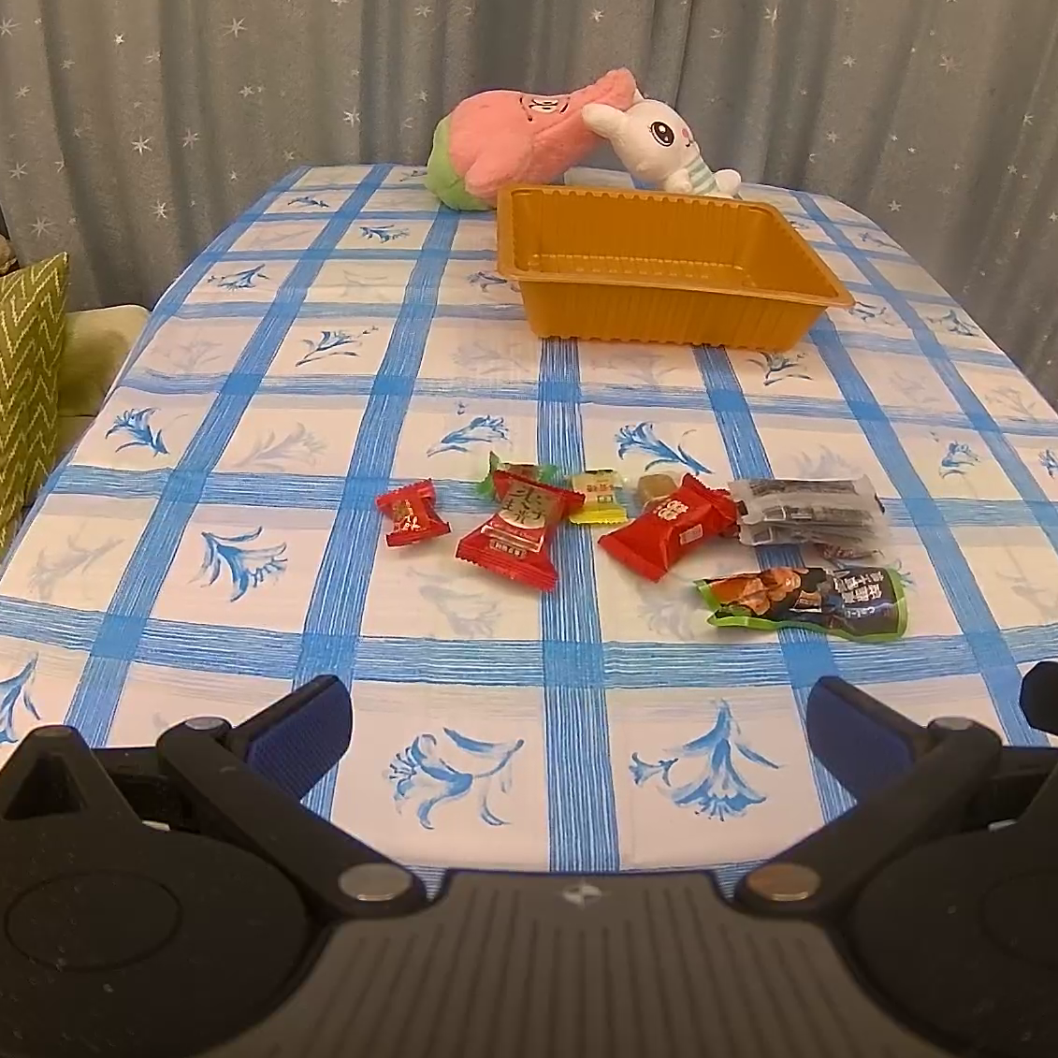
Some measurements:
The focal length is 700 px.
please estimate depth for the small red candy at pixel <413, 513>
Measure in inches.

14 inches

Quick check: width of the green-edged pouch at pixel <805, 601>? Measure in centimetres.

3 centimetres

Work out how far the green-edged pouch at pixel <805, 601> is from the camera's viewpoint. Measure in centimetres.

33 centimetres

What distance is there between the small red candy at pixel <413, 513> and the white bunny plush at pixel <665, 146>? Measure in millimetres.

497 millimetres

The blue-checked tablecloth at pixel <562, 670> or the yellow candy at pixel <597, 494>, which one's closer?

the blue-checked tablecloth

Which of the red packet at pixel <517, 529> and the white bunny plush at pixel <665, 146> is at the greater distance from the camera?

the white bunny plush

